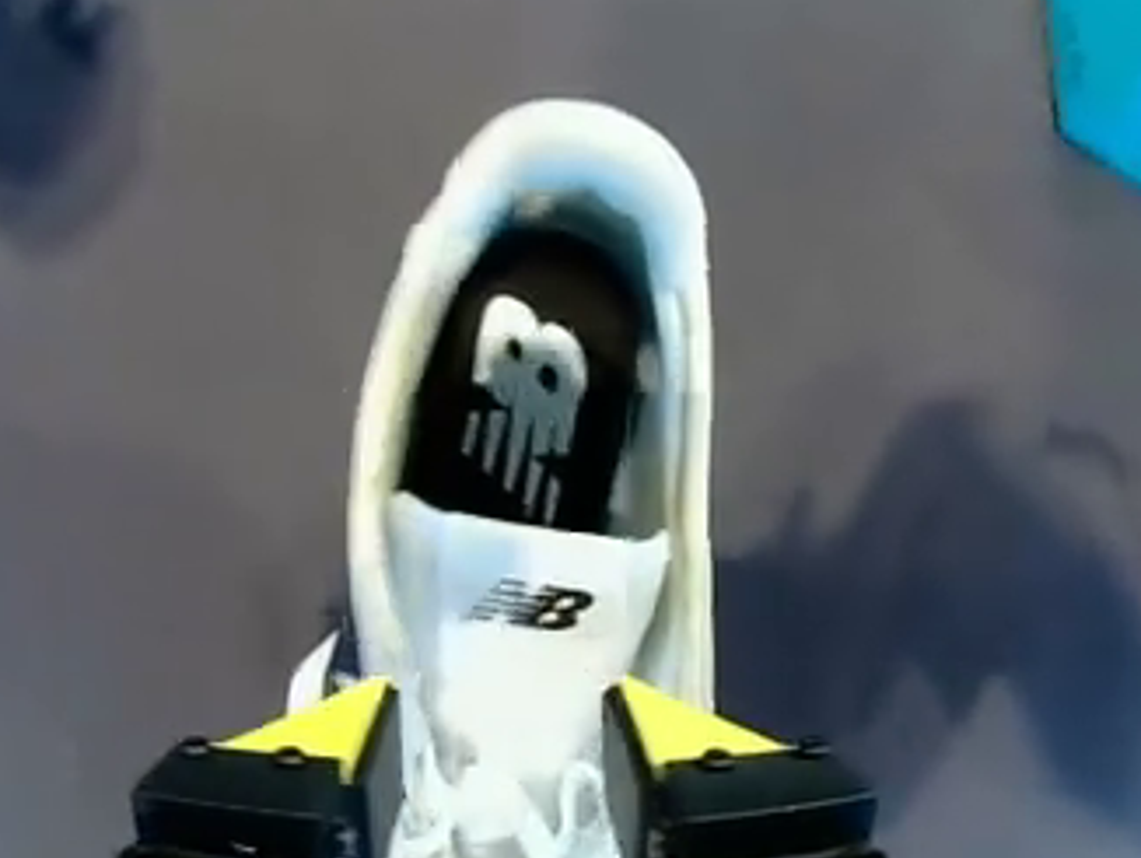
### Which of the white tongue or the black insole would a wiper moving downward from the image's top border reach sooner?
The black insole.

### Is the sign of range_to(the black insole) minus range_to(the white tongue) positive or negative?
Positive.

### In a depth image where larger numbers mean farther from the camera, which would have the larger value, the black insole or the white tongue?
The black insole.

